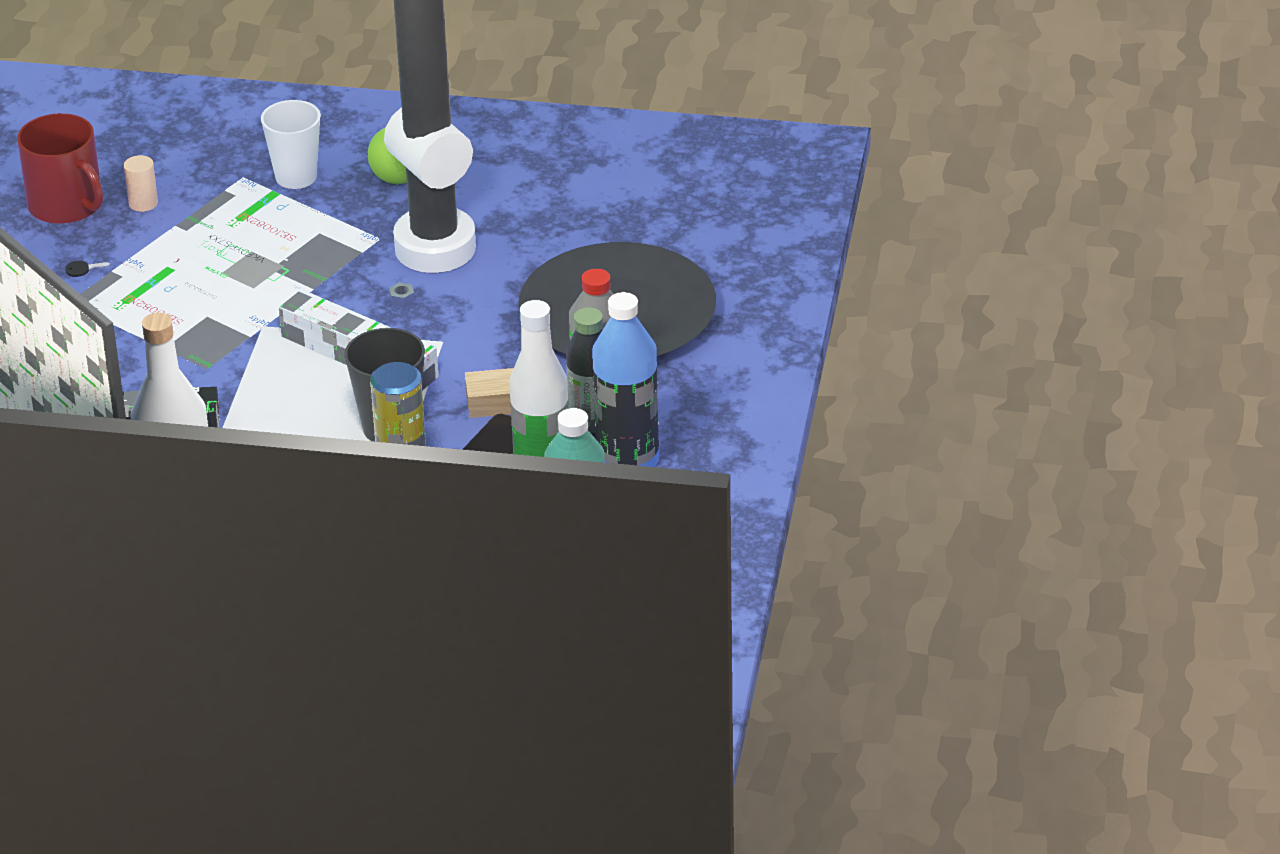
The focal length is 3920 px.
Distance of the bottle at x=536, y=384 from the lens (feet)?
13.2 ft

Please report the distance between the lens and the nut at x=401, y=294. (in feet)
14.5 ft

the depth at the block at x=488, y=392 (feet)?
13.9 ft

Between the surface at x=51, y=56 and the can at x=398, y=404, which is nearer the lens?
the can at x=398, y=404

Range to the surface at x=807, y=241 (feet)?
14.7 ft

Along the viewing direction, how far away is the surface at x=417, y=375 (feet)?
13.4 ft

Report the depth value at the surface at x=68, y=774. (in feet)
12.6 ft

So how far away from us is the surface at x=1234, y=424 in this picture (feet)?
17.5 ft

